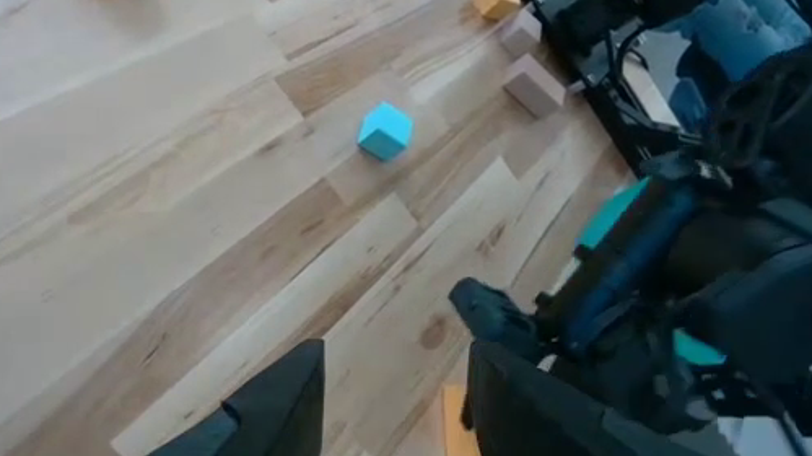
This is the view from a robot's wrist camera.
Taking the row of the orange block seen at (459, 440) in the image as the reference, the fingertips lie above it.
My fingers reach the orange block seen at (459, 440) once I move 6.9 cm to the right, 20.5 cm down and 24.4 cm forward.
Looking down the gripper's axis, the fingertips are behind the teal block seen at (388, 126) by 33.6 cm.
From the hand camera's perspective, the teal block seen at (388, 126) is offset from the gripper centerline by 2.4 cm up.
